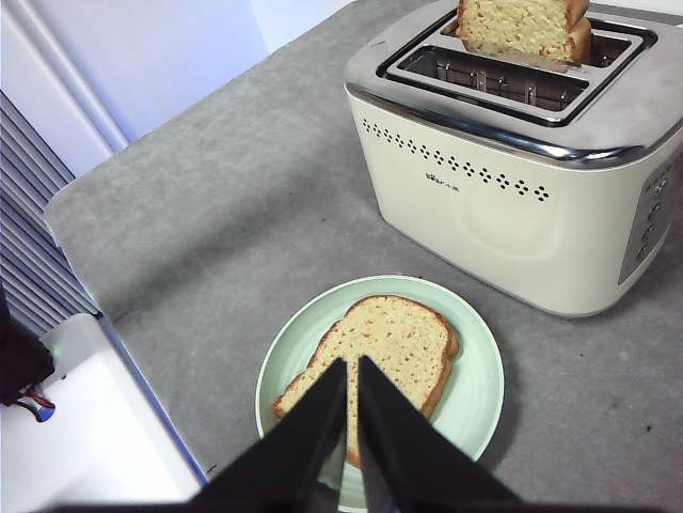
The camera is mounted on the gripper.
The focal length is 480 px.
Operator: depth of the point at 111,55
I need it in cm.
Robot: 125.5cm
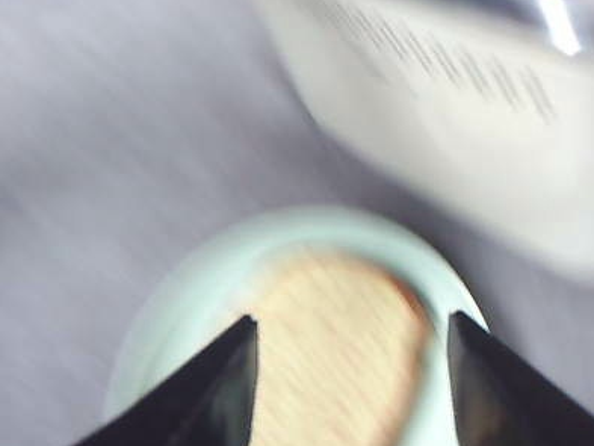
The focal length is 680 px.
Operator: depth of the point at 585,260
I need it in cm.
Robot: 32.5cm
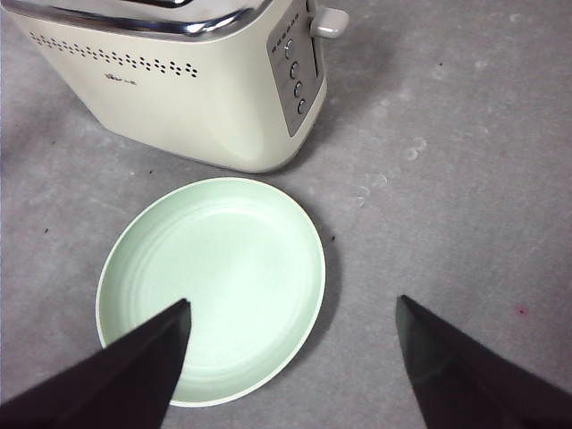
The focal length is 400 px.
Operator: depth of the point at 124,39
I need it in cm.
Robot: 28.5cm
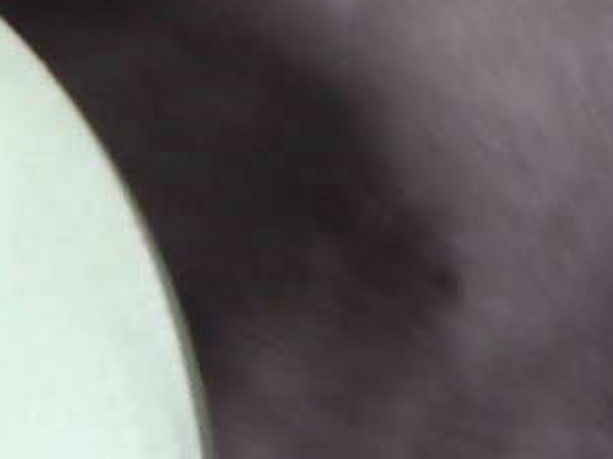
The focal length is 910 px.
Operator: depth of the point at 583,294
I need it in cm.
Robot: 15.9cm
